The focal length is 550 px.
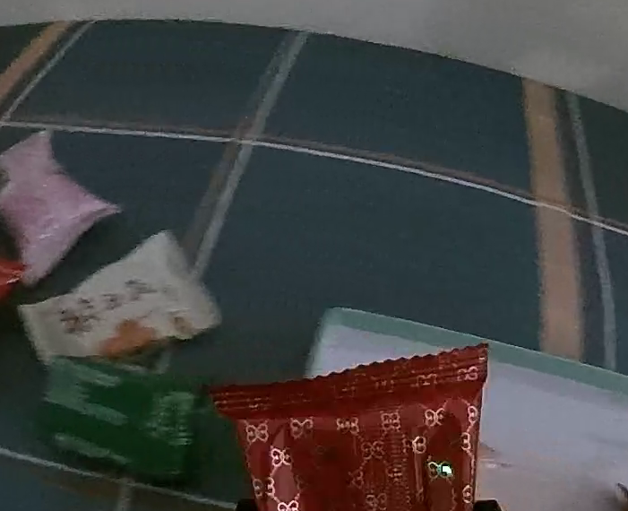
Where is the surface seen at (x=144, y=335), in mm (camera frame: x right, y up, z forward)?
(-80, -35, 248)

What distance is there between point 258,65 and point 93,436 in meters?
0.30

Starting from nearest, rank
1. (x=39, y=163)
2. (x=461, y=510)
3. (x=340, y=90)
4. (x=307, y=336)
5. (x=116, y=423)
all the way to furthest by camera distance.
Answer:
(x=461, y=510)
(x=116, y=423)
(x=307, y=336)
(x=39, y=163)
(x=340, y=90)

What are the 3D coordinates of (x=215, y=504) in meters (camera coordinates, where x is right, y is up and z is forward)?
(-0.044, -0.105, 0.218)

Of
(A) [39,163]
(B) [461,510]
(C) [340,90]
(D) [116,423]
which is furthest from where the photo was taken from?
(C) [340,90]

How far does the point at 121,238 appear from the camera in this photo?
301 millimetres

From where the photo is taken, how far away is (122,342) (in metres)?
0.24

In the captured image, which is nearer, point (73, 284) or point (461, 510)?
point (461, 510)

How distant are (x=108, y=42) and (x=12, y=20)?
13.8 centimetres

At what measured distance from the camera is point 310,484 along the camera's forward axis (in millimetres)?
106

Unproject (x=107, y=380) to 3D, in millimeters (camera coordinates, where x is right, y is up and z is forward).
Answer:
(-85, -48, 210)

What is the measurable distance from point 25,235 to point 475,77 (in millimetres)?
349

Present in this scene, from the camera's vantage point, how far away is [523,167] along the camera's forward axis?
1.188 ft

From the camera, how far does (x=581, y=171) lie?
0.37 metres

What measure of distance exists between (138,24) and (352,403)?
44.5 cm

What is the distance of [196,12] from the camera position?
0.45m

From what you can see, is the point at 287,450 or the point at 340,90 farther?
the point at 340,90

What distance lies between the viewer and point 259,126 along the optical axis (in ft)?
1.19

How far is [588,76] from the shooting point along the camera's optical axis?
0.42 metres

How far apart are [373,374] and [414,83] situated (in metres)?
0.34

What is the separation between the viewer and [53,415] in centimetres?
21.1

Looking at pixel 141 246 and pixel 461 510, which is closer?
pixel 461 510
